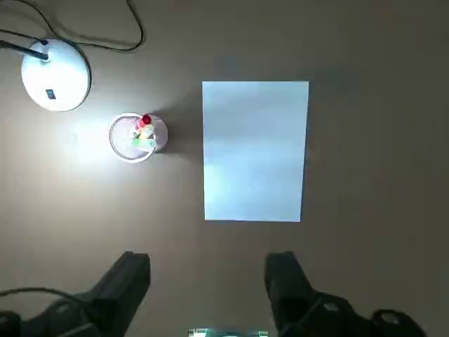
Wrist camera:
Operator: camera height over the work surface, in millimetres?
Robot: 568
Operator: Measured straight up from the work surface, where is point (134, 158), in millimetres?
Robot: 80
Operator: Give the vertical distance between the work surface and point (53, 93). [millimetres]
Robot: 24
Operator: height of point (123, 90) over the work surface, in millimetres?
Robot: 0
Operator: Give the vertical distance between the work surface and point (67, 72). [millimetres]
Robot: 21
